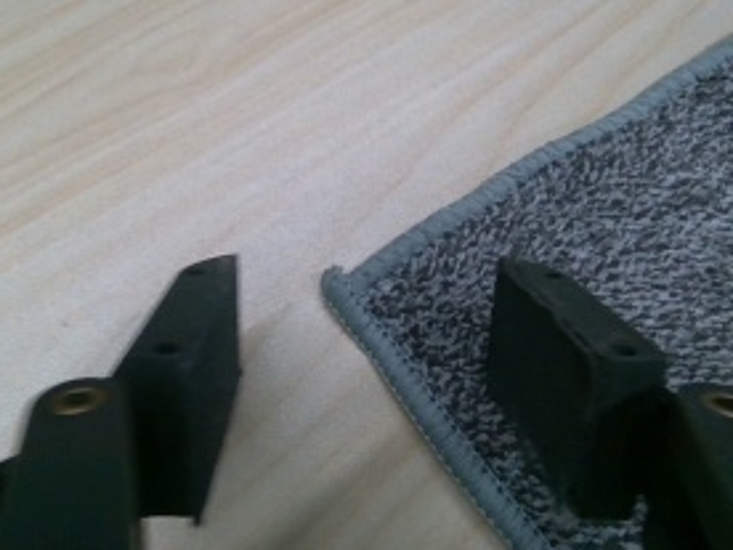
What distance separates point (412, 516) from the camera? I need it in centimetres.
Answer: about 10 centimetres
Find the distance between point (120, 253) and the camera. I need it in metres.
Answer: about 0.12 metres
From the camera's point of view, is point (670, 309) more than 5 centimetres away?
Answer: yes
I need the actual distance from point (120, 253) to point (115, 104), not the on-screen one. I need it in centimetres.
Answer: about 4 centimetres
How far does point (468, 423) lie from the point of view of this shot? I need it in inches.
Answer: about 4 inches
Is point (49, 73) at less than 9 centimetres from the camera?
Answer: no
